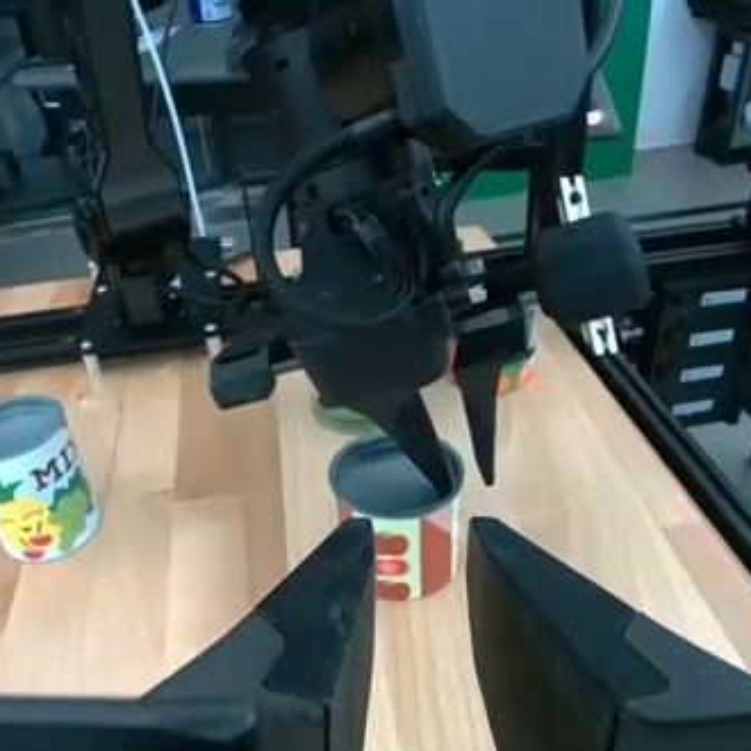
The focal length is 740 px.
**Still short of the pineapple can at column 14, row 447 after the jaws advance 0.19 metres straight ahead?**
Yes

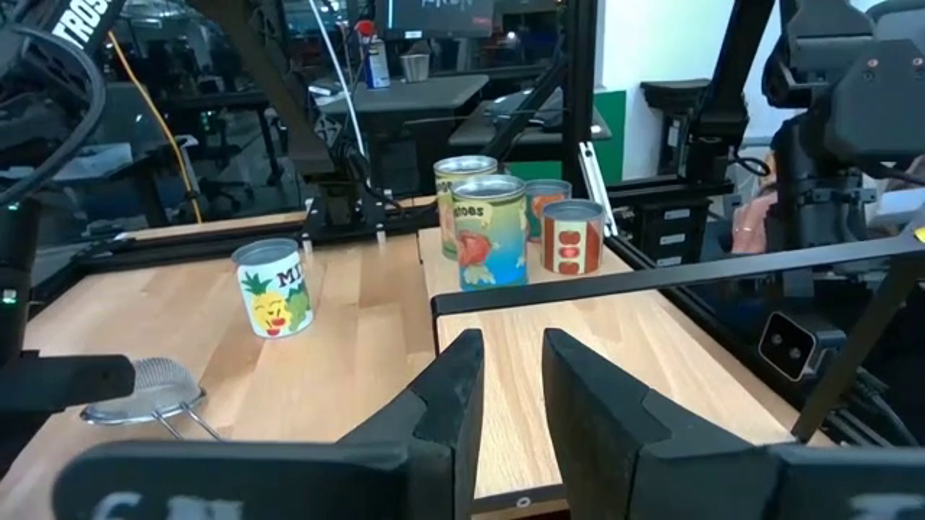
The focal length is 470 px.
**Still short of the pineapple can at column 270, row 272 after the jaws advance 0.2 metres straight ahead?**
Yes

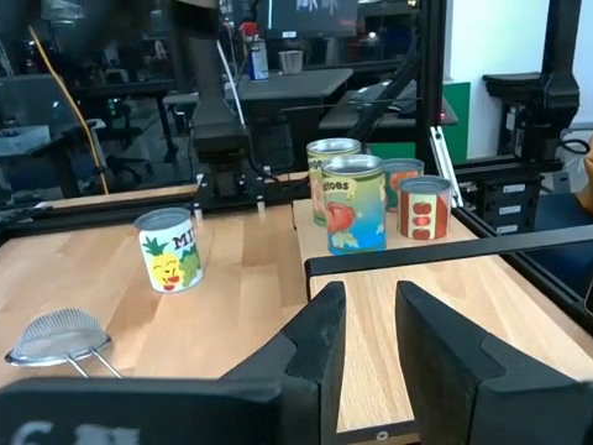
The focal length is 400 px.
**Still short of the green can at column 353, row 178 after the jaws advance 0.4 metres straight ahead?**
No

